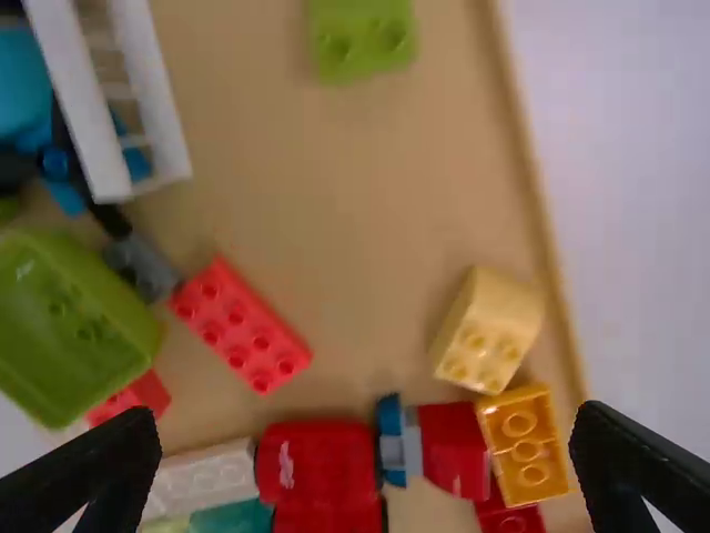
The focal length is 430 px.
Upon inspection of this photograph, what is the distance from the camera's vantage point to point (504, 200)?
0.176 meters

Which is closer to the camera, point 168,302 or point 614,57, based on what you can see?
point 614,57

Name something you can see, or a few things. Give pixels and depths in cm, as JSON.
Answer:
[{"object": "red block", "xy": [241, 324], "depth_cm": 19.3}, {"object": "orange block", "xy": [523, 443], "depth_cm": 20.1}, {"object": "light yellow block", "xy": [487, 331], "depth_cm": 17.6}]

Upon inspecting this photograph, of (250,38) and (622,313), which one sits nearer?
(250,38)

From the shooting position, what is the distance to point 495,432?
19.8cm

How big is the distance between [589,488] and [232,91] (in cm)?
16.9

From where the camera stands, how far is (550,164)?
0.567 feet

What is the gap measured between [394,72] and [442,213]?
5.8 centimetres

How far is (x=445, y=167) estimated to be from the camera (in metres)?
0.173

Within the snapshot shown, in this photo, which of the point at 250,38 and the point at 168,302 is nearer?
the point at 250,38

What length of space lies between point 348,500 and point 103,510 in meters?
0.145

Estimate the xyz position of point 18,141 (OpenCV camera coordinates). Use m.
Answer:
(-0.119, -0.044, 0.147)

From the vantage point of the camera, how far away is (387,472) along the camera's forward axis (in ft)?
0.692

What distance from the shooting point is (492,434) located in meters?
0.197

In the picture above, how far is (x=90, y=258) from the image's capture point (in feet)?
0.571

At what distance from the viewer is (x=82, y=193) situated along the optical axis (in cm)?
15.2

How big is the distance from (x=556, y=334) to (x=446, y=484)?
0.086 m

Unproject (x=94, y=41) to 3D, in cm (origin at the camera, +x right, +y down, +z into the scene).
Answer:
(-9.9, -8.4, 15.7)
